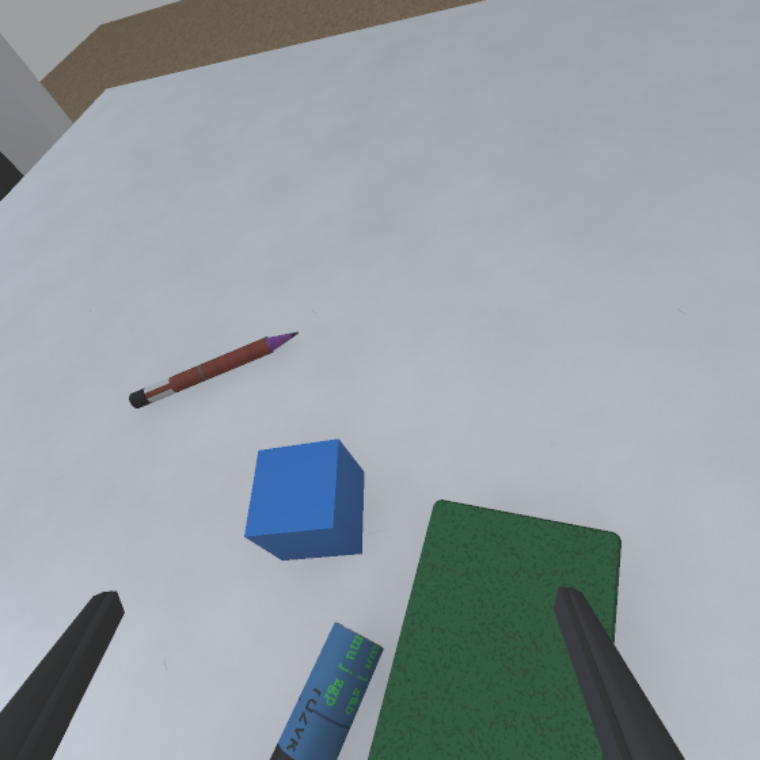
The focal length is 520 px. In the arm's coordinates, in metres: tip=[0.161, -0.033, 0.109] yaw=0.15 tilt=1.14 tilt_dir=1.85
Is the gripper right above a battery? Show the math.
Battery: pixel (330, 698)
Going straight down, the gripper lands at: (419, 649)
Gap right in the picture ≈ -0.036 m
Gap up in the picture ≈ -0.012 m
Picture right, in the arm's axes = (cos(yaw), sin(yaw)) = (cos(0.15), sin(0.15)) = (0.989, 0.149)
Picture up, in the arm's axes = (-sin(yaw), cos(yaw)) = (-0.149, 0.989)
Move = gap right × picture right + gap up × picture up = -0.036 × (0.989, 0.149) + (-0.012) × (-0.149, 0.989) = (-0.034, -0.017) m
Target = tip + move = (0.161, -0.033) + (-0.034, -0.017) = (0.127, -0.050) m
Distance to move = √((-0.034)² + (-0.017)²) = 0.038 m
Lined up (within 0.02 m)? 0.038 ≥ 0.02, so no
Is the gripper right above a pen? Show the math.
Pen: pixel (208, 369)
Going straight down, the gripper lands at: (419, 649)
Gap right in the picture ≈ -0.127 m
Gap up in the picture ≈ 0.159 m
Picture right, in the arm's axes = (cos(yaw), sin(yaw)) = (cos(0.15), sin(0.15)) = (0.989, 0.149)
Picture up, in the arm's axes = (-sin(yaw), cos(yaw)) = (-0.149, 0.989)
Move = gap right × picture right + gap up × picture up = -0.127 × (0.989, 0.149) + 0.159 × (-0.149, 0.989) = (-0.149, 0.138) m
Target = tip + move = (0.161, -0.033) + (-0.149, 0.138) = (0.012, 0.105) m
Distance to move = √((-0.149)² + 0.138²) = 0.203 m
Lined up (within 0.02 m)? 0.203 ≥ 0.02, so no
